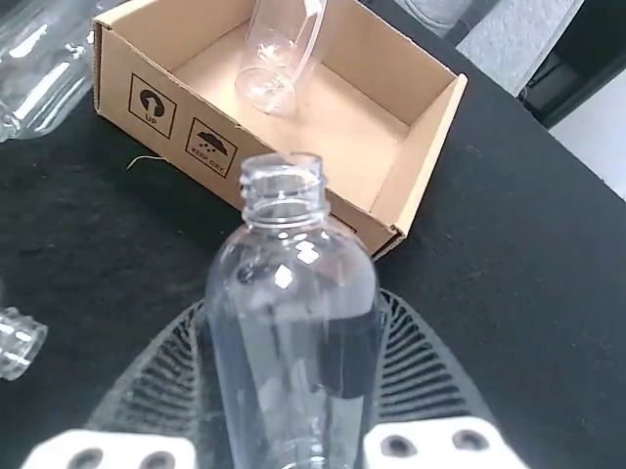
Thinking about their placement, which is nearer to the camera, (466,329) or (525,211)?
(466,329)

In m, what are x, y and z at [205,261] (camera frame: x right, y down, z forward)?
(-0.045, 0.015, 0.198)

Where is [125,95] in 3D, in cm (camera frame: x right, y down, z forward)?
(-7.8, -5.7, 19.1)

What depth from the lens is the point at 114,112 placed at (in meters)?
0.203

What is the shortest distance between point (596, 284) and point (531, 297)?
6.9cm

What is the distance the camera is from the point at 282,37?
23.4cm

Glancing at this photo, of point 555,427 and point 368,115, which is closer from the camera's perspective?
point 555,427

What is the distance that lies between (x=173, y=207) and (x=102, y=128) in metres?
0.051

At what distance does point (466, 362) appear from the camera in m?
0.231

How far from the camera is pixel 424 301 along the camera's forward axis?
0.239 metres

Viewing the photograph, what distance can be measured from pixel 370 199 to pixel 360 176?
1.7 cm

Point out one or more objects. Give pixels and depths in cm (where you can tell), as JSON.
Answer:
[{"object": "box", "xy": [322, 128], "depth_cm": 26.6}, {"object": "clear bottle", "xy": [292, 314]}]

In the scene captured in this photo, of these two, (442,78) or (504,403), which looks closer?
(504,403)

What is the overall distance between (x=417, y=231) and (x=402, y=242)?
0.015 metres

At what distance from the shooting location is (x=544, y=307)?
275 millimetres

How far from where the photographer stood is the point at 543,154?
0.360 m

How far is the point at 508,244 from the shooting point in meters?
0.289

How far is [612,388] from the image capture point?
266mm
